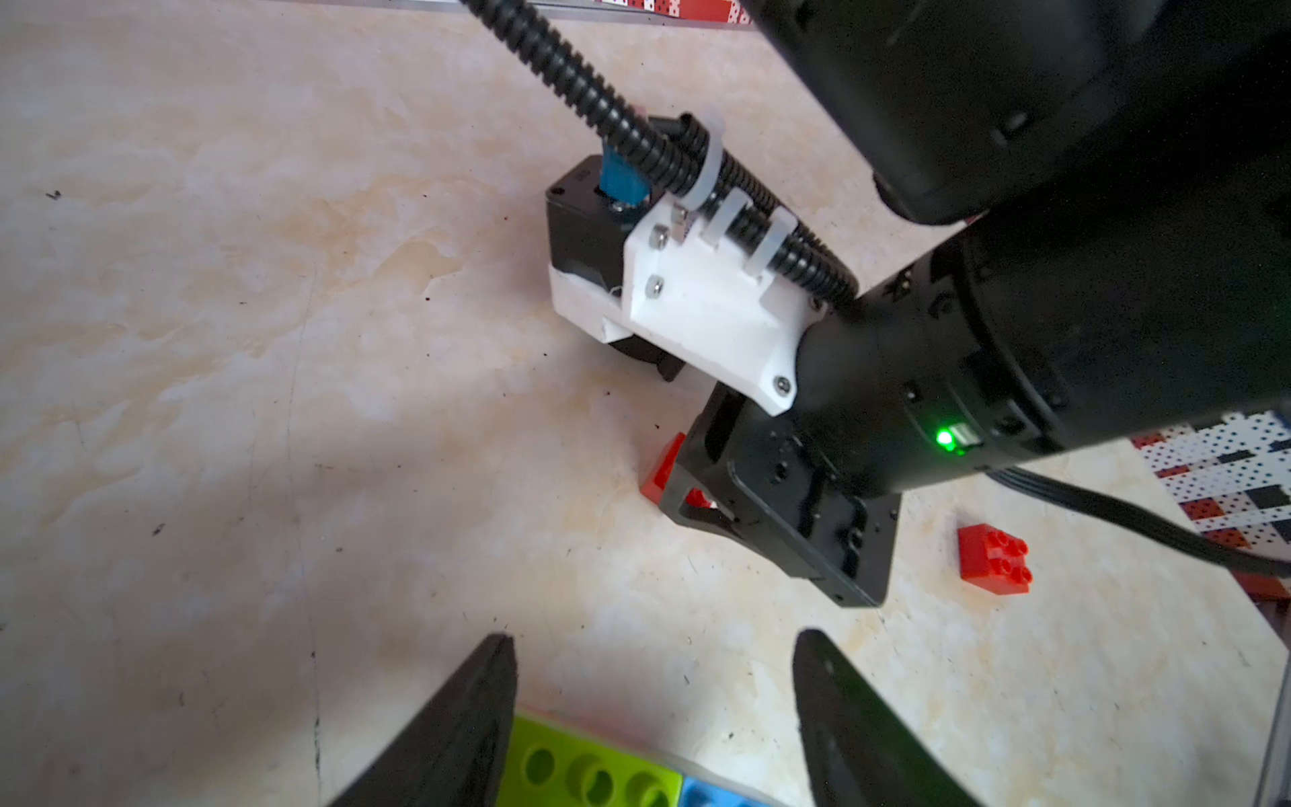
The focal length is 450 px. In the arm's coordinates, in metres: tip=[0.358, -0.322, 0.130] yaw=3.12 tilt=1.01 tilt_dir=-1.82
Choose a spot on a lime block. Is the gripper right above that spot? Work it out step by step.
Lime block: pixel (593, 768)
Spot straight below the gripper: (558, 660)
Gap right in the image ~ -0.003 m
Gap up in the image ~ -0.023 m
Image right, in the arm's axes = (cos(yaw), sin(yaw)) = (cos(3.12), sin(3.12)) = (-1.000, 0.022)
Image up, in the arm's axes = (-sin(yaw), cos(yaw)) = (-0.022, -1.000)
Move = gap right * image right + gap up * image up = -0.003 * (-1.000, 0.022) + (-0.023) * (-0.022, -1.000) = (0.004, 0.023) m
New position = tip + move = (0.358, -0.322) + (0.004, 0.023) = (0.362, -0.299) m
Distance to move = sqrt(0.004**2 + 0.023**2) = 0.023 m
Lined up (within 0.02 m)? 0.023 >= 0.02, so no
